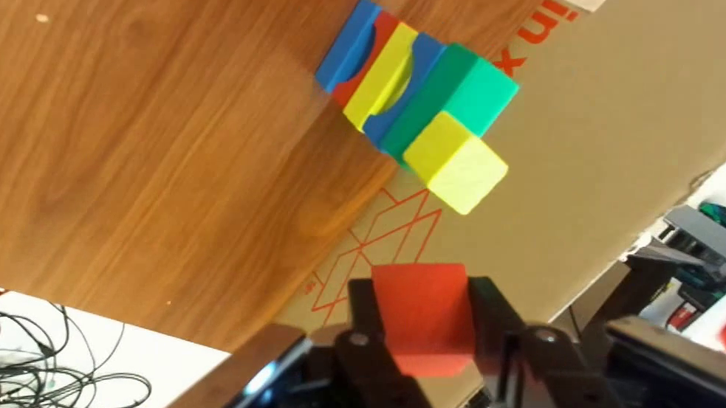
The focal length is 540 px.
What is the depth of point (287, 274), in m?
0.479
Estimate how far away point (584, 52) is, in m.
0.390
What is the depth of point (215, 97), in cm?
35.9
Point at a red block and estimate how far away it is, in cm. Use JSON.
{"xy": [425, 313], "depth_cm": 16.0}
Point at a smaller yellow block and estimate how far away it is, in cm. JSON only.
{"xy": [453, 165], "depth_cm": 23.9}
